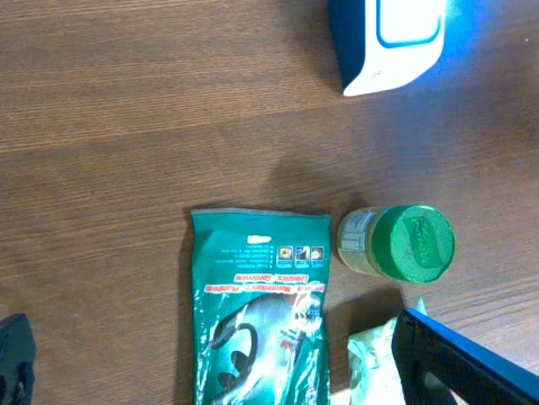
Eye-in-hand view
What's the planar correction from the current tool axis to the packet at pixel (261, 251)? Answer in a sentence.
The sideways and vertical offset from the gripper's axis to the packet at pixel (261, 251) is 4.2 cm to the right and 11.8 cm down.
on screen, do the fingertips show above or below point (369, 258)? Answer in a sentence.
In the frame, the fingertips are below point (369, 258).
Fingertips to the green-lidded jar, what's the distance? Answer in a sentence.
Distance from the claw tips to the green-lidded jar is estimated at 25.3 cm.
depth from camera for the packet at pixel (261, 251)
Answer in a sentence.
Looking through the camera, the packet at pixel (261, 251) is about 34.0 cm away.
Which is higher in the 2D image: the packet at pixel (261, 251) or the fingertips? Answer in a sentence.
In the 2D image, the packet at pixel (261, 251) appears higher than the fingertips.
